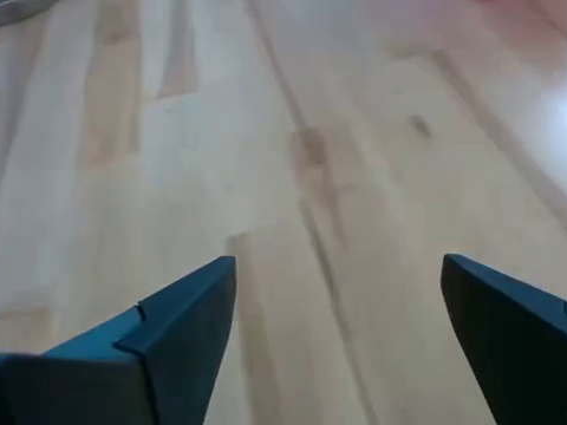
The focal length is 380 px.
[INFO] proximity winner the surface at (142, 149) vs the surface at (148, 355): The surface at (148, 355).
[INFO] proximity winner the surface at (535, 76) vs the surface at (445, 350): The surface at (445, 350).
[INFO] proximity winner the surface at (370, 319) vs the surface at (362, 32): The surface at (370, 319).
